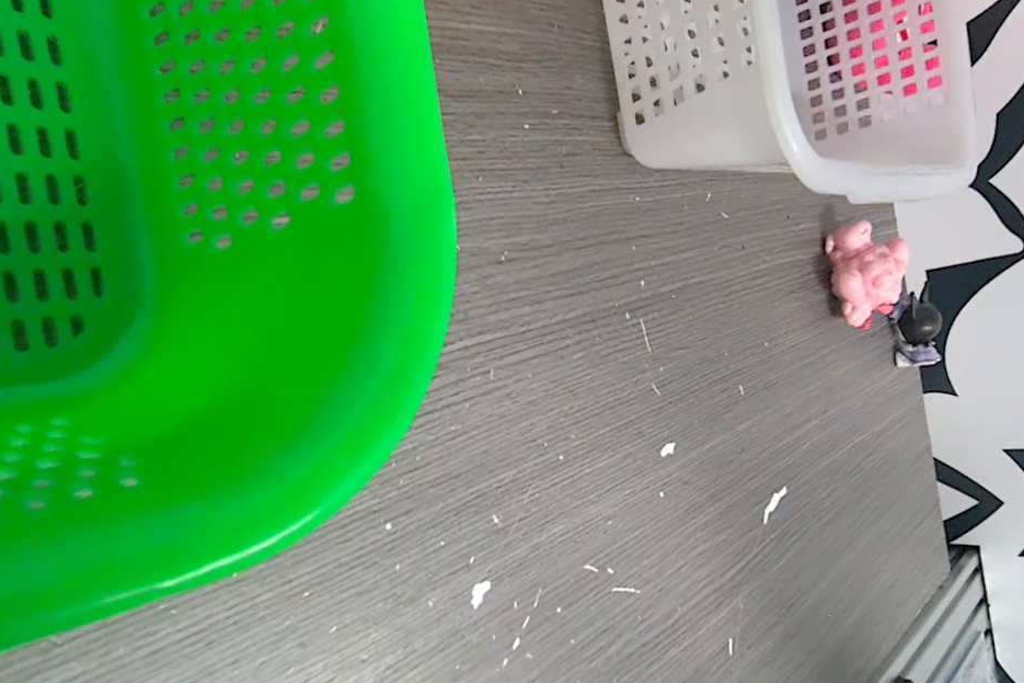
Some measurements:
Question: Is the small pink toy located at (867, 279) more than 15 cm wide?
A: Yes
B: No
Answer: B

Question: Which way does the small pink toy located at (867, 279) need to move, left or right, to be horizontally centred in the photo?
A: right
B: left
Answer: B

